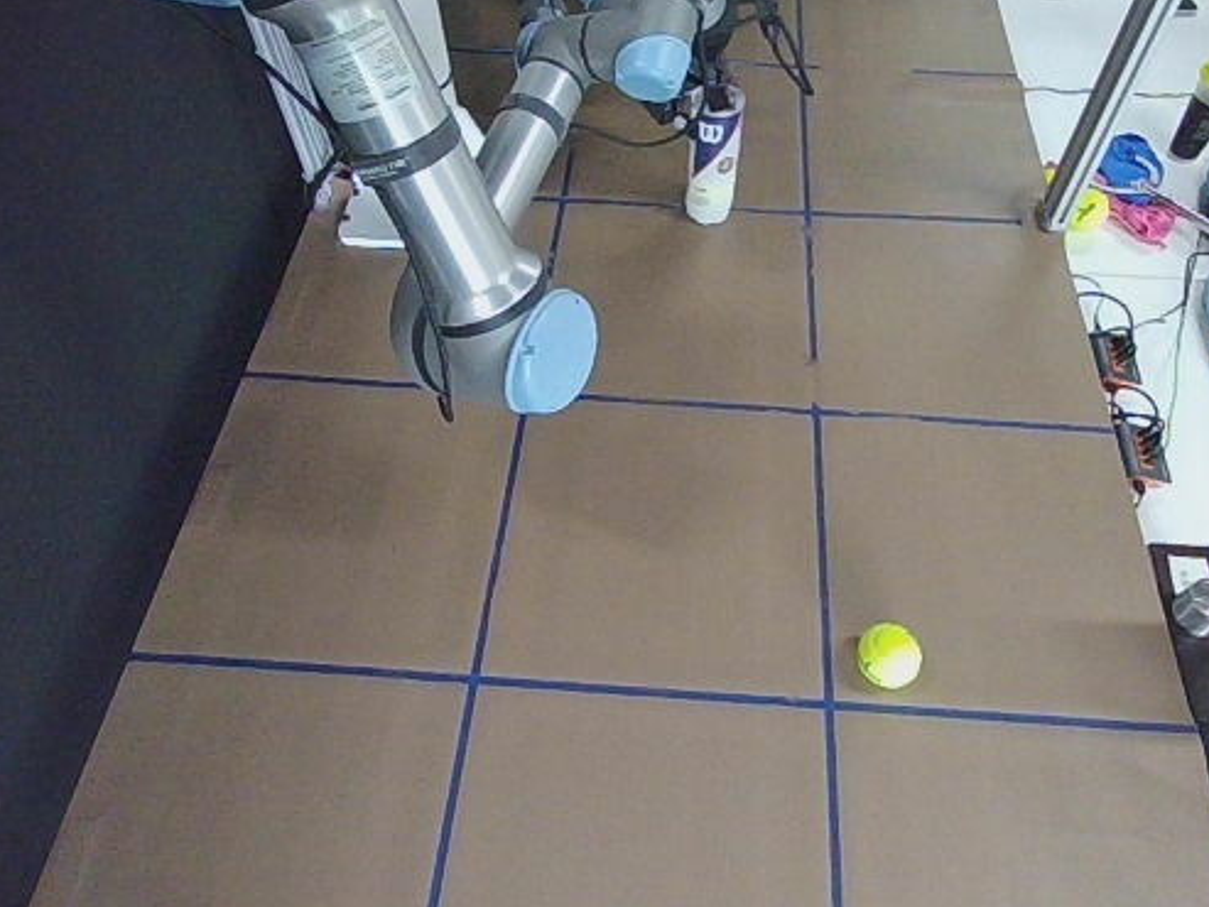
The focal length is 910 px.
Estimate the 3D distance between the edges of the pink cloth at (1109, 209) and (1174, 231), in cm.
11.5
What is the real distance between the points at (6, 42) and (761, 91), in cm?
115.7
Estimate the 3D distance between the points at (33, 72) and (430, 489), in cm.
60.5
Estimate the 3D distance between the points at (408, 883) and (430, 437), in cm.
54.0
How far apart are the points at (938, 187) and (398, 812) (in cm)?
122.4
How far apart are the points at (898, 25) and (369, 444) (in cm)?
131.6
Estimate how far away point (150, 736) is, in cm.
98.4
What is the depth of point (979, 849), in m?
0.922
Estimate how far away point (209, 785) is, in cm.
95.6
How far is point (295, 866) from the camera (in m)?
0.912
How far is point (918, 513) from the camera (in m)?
1.147
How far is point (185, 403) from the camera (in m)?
1.300
